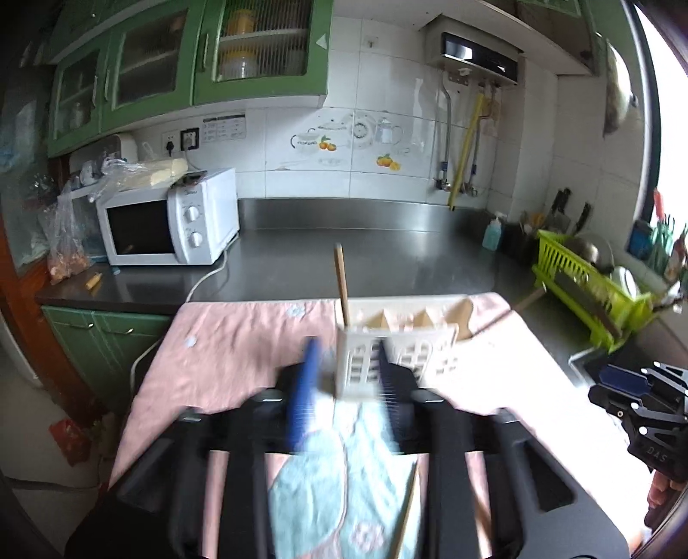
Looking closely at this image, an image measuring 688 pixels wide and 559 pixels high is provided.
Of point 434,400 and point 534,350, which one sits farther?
point 534,350

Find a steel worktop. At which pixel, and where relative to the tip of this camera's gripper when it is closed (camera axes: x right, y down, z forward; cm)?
(387, 263), offset (12.3, -8.0, 67.1)

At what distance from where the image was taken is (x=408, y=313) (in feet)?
1.185

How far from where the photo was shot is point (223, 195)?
742 mm

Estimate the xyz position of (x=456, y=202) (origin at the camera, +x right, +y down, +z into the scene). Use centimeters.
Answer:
(48.6, -33.7, 107.8)

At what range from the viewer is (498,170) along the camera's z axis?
97.8cm

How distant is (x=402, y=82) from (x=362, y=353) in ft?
3.267

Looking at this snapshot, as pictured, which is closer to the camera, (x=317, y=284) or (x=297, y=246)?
(x=317, y=284)

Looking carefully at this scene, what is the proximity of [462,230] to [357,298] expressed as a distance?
0.769m

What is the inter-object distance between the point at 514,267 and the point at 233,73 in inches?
46.14

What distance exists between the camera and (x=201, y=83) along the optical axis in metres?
0.479

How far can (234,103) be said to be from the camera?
0.603 meters

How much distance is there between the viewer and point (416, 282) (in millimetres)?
709

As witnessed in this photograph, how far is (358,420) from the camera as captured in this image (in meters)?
0.332

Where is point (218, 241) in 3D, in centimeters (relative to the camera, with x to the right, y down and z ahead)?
(-38.7, -11.2, 72.9)

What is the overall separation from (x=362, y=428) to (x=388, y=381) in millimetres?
284

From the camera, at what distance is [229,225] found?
83.1 centimetres

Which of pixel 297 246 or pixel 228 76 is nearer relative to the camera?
pixel 228 76
